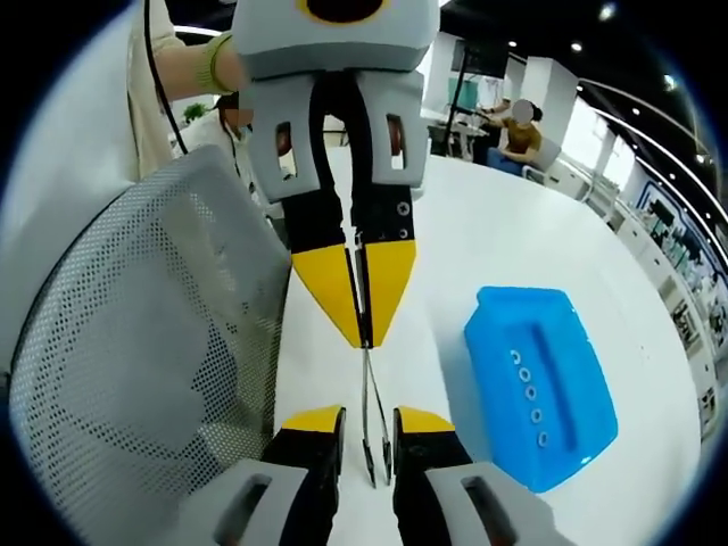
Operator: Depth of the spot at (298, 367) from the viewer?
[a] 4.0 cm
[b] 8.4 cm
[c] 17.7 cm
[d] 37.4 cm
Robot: c
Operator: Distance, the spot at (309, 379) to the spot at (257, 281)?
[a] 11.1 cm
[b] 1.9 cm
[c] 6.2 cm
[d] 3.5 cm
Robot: a
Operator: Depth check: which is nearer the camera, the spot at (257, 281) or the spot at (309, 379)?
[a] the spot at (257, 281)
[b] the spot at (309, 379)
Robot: b
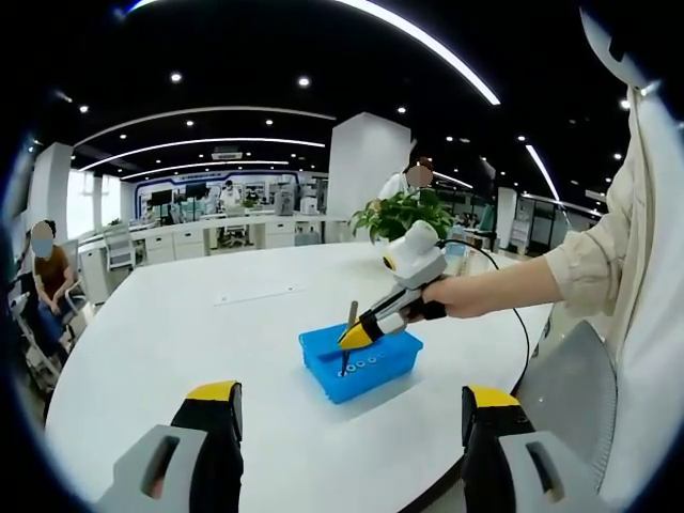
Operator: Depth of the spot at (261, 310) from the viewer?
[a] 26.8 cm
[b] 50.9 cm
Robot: b
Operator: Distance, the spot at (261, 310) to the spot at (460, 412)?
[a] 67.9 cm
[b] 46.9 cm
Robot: b
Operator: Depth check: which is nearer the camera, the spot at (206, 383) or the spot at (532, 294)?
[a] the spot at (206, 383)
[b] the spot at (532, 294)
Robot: b
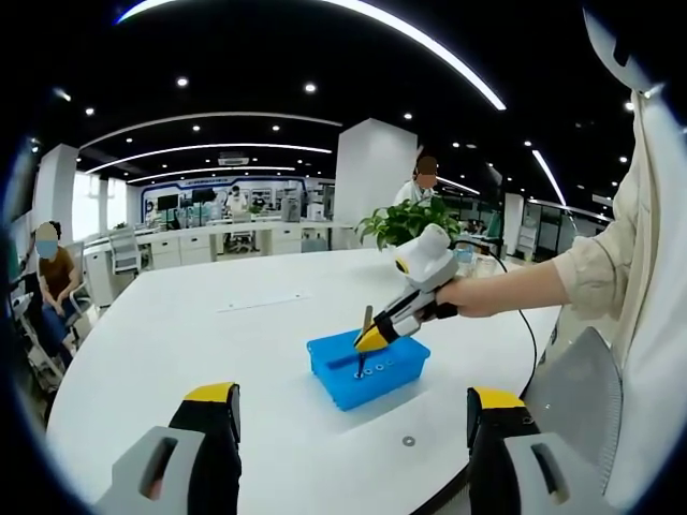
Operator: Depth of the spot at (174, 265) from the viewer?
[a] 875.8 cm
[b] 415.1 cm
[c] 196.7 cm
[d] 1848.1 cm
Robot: c
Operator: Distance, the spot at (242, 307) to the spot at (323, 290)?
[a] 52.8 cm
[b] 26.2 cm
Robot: b
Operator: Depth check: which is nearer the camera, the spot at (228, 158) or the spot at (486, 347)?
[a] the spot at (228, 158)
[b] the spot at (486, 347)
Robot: b
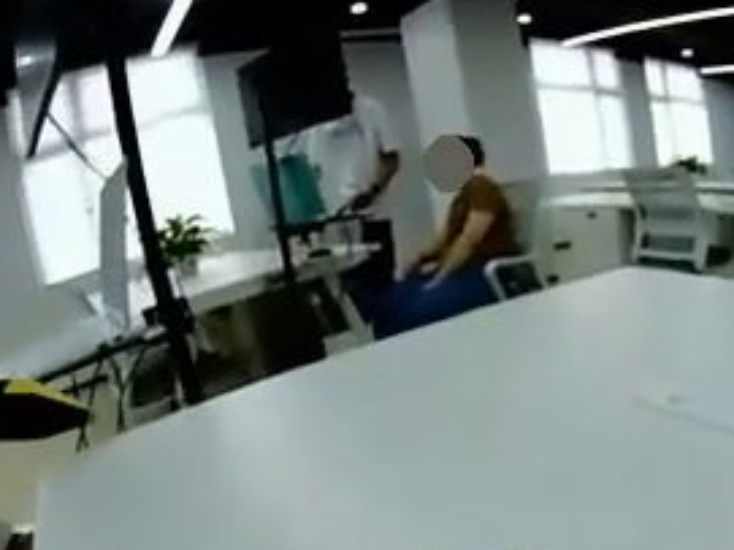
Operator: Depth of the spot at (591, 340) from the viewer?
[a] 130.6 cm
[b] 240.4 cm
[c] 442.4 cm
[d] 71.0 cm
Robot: d
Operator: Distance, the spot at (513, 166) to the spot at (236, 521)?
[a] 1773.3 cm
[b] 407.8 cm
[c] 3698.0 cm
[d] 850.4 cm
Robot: b
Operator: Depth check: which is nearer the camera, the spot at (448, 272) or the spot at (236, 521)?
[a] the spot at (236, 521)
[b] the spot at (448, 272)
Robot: a
